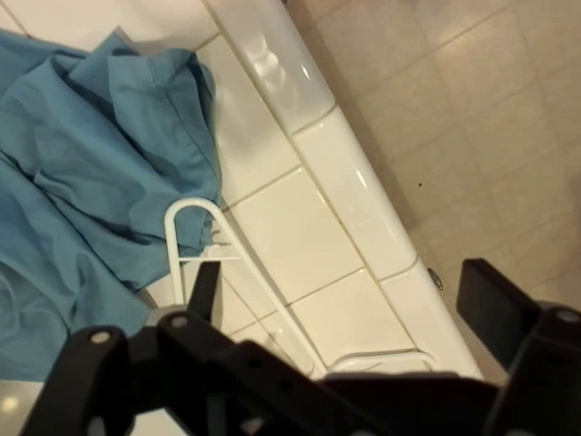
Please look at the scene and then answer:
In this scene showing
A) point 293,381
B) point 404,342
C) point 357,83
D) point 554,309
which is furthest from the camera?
point 357,83

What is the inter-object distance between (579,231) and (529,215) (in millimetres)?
181

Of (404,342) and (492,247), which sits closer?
(404,342)

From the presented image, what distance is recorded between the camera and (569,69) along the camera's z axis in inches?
48.24

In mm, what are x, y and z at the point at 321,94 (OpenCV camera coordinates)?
(22, -87, 317)

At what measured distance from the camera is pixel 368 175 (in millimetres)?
351

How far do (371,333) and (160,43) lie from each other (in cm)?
30.6

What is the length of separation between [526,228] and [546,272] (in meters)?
0.198

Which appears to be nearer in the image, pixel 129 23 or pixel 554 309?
pixel 554 309

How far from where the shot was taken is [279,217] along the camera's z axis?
361 mm

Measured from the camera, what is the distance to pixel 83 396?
0.085 meters

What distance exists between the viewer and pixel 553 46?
1194 millimetres

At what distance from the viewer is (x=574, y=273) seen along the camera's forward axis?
1535 mm

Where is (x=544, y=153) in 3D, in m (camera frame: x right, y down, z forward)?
(0.725, -0.185, 1.332)

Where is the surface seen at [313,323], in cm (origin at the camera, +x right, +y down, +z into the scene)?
(2.1, 9.7, 41.3)

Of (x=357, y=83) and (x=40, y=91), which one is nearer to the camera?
(x=40, y=91)

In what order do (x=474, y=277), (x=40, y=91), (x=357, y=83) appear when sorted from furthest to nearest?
(x=357, y=83)
(x=40, y=91)
(x=474, y=277)

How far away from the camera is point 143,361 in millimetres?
107

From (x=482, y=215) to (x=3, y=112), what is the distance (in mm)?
1367

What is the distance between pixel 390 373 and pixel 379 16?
3.145 ft

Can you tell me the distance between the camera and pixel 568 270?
1528mm

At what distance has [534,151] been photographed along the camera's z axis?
1325mm

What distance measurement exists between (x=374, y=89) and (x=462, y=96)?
0.240m
